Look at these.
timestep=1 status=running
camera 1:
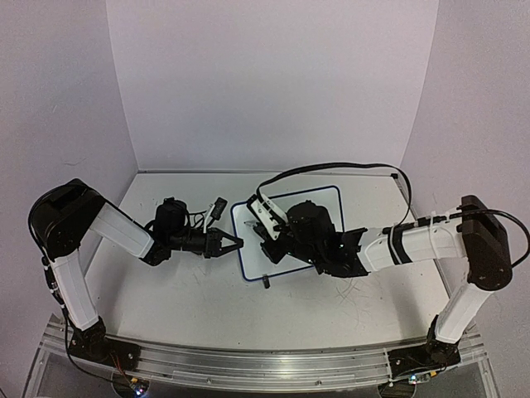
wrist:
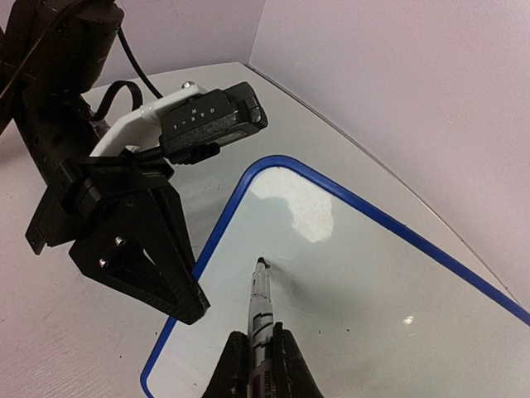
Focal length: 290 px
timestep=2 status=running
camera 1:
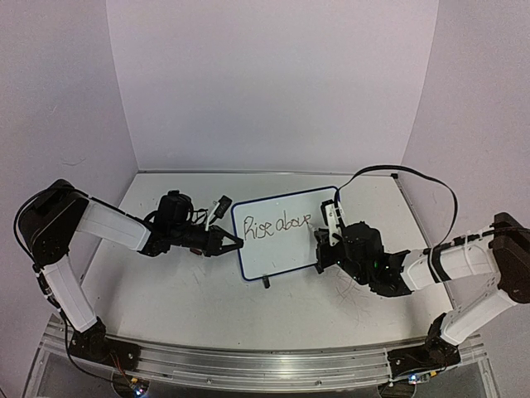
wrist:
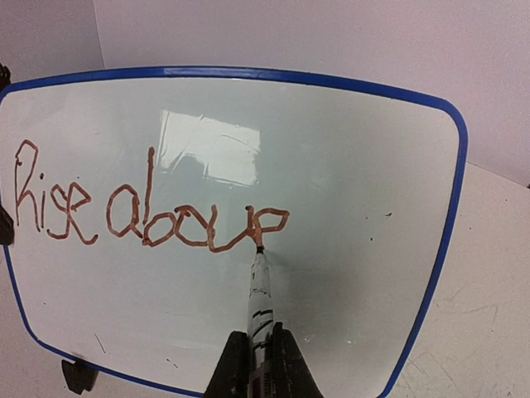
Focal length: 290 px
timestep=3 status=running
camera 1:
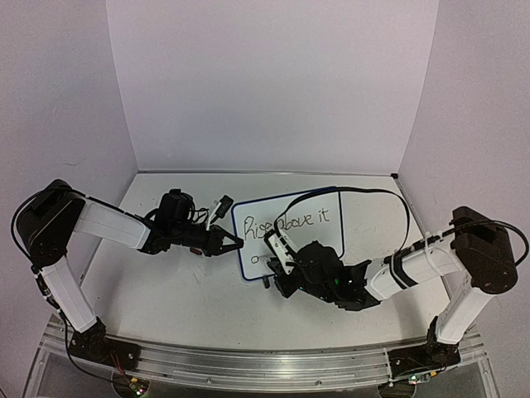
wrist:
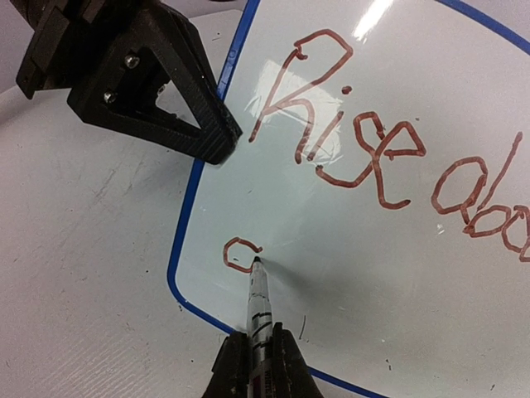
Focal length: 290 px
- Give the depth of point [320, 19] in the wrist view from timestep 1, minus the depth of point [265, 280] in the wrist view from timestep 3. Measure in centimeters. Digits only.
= 40.2
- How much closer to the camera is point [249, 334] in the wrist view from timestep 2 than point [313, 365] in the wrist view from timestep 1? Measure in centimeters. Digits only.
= 4.4
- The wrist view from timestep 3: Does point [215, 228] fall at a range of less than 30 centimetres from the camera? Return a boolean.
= True
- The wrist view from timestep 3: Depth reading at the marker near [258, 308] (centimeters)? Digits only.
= 10.3
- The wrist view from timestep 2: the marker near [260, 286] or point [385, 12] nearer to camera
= marker near [260, 286]
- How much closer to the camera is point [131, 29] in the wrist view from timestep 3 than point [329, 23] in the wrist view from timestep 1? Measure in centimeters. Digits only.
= 41.6
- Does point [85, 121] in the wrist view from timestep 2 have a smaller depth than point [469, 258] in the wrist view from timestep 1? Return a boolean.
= True
